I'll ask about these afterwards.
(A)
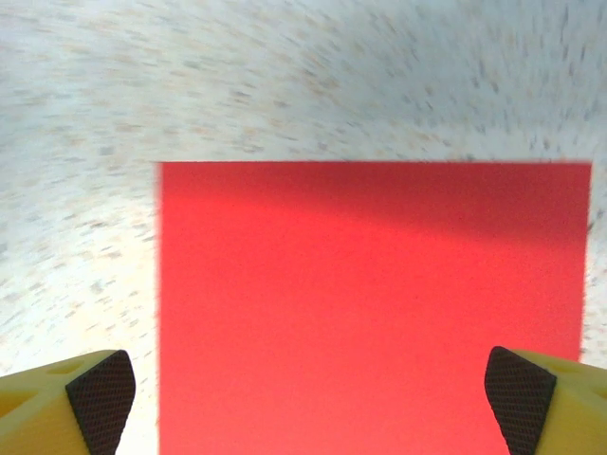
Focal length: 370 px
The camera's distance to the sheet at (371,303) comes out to 17.1 cm.
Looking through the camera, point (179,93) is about 18.4 cm away.
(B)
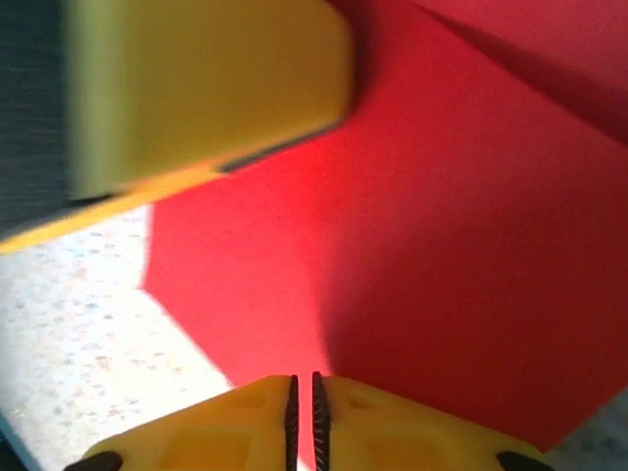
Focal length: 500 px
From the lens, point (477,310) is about 7.7 cm away.
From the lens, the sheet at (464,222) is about 7.4 cm away.
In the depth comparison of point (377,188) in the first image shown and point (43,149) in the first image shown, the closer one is point (377,188) in the first image shown.
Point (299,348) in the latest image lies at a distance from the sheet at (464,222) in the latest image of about 4.8 cm.
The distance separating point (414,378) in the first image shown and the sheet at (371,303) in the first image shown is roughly 3.9 cm.
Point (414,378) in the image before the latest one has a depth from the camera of 16.8 cm.
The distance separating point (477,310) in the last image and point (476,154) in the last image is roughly 2.3 cm.
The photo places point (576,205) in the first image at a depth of 15.4 cm.
